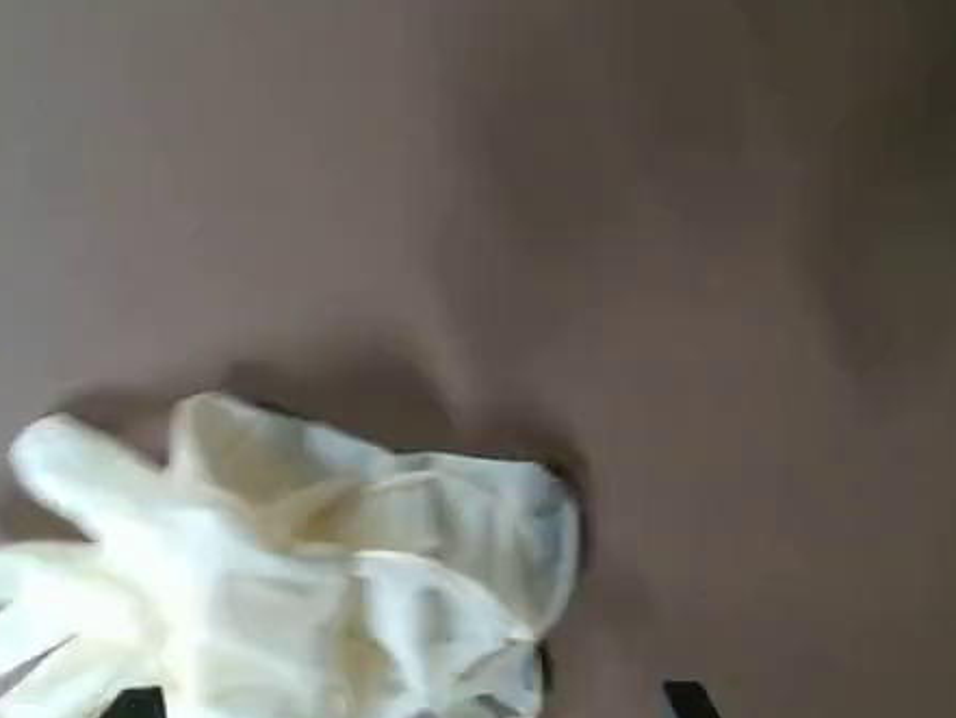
Which way should you move, and how far in each direction, so you point directly at the wad in meters?
Left by 0.04 m, up by 0.00 m
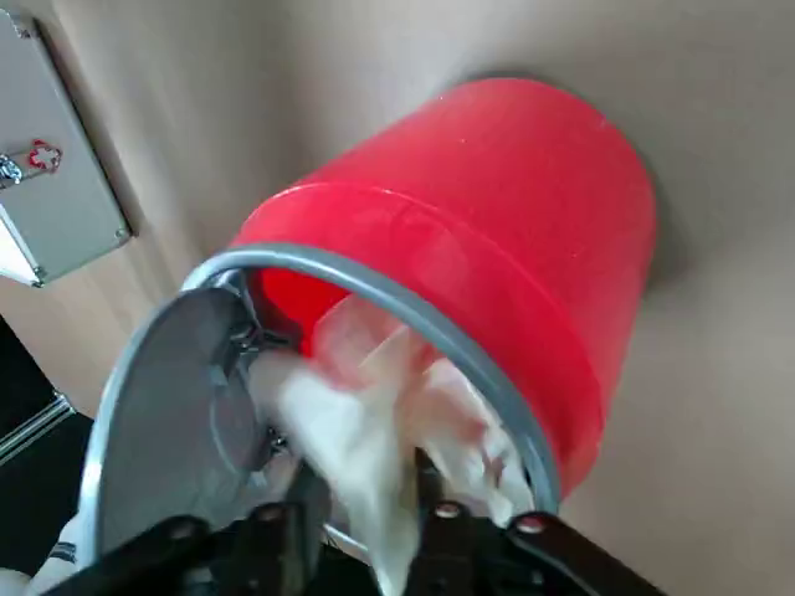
Which way should you move, and how far in each direction, so you point directly at the raised lid at pixel column 162, row 422 in meters?
Left by 0.06 m, up by 0.02 m
